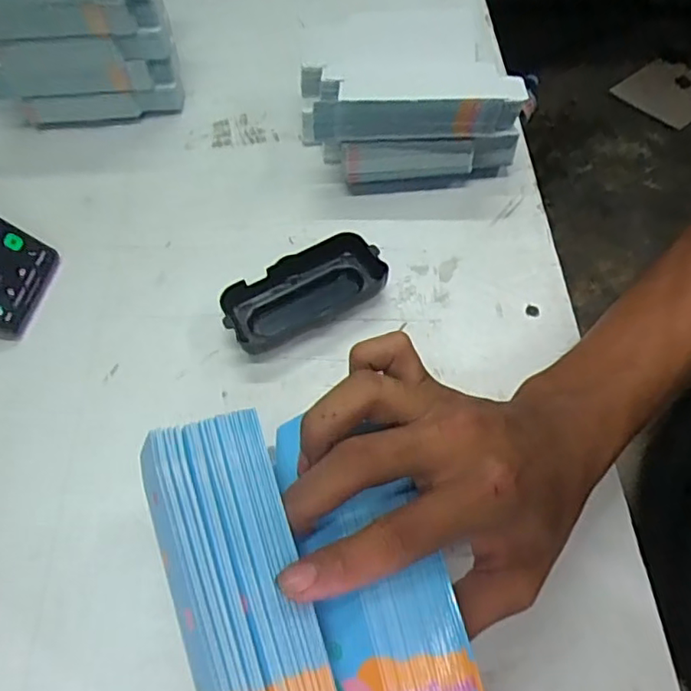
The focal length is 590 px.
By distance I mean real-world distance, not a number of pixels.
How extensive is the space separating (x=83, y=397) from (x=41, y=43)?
0.963 ft

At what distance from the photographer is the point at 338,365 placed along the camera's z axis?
0.384 m

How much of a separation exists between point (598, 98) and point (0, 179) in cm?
152.2

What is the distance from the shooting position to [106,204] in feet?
1.554

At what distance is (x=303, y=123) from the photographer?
0.489 meters

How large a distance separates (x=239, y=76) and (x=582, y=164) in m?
1.111

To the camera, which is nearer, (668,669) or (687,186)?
(668,669)

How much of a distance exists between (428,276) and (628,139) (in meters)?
1.304

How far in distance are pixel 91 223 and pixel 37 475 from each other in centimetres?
20.7

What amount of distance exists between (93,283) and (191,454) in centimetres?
25.9

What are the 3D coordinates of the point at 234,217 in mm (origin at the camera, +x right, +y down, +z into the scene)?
(-85, -99, 453)

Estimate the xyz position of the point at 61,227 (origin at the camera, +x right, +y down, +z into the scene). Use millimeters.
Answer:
(-223, -93, 463)

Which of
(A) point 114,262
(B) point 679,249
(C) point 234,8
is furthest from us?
(C) point 234,8

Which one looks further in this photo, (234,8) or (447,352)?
(234,8)

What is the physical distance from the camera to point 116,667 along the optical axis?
11.87 inches

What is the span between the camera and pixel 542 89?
4.951ft

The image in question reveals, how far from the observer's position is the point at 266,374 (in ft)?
1.265

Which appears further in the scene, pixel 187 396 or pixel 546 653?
pixel 187 396

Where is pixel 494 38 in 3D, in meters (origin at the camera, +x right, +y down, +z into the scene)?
(0.146, -0.301, 0.579)

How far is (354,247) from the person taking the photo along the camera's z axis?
1.350 ft

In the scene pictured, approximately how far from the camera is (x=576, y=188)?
54.41 inches

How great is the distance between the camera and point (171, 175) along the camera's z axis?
0.490m

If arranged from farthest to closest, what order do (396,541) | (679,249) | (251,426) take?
(679,249) > (251,426) > (396,541)
